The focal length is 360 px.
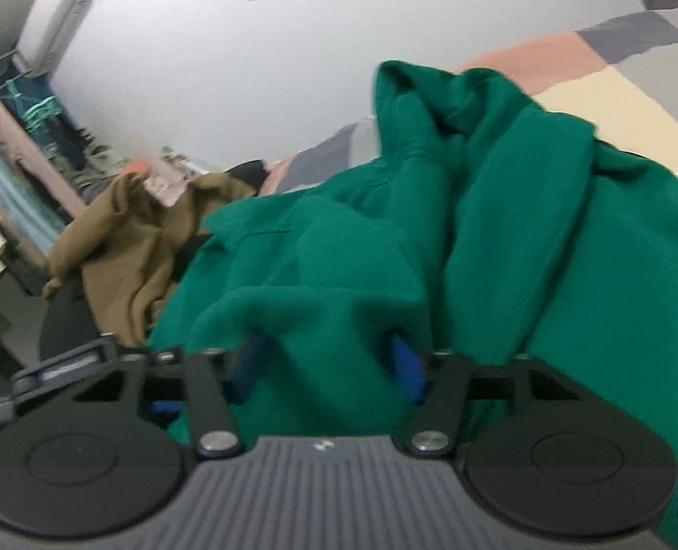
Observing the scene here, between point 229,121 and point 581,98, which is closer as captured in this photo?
point 581,98

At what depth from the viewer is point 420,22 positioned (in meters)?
1.121

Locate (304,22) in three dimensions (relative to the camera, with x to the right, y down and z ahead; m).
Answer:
(-0.129, -1.028, 1.197)

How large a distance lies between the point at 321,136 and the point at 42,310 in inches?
61.48

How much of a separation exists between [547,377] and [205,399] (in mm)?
82

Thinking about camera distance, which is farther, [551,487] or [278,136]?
[278,136]

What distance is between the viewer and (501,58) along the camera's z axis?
1.319 feet

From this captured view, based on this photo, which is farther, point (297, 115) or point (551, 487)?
point (297, 115)

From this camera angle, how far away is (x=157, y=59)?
136.8cm

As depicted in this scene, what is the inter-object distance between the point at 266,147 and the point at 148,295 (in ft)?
4.438

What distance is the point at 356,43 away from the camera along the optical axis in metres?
1.239

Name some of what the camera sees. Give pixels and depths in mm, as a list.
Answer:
- patchwork cover [587, 91]: 283 mm
- brown garment [125, 251]: 536 mm

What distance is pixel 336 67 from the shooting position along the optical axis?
132.7cm

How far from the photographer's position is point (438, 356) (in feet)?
0.321

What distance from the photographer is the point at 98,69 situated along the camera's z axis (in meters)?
1.410

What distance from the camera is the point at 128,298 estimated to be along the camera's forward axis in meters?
0.503

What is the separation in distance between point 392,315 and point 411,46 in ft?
4.736

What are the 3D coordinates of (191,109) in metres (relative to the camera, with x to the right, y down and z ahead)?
(-0.743, -0.831, 1.566)
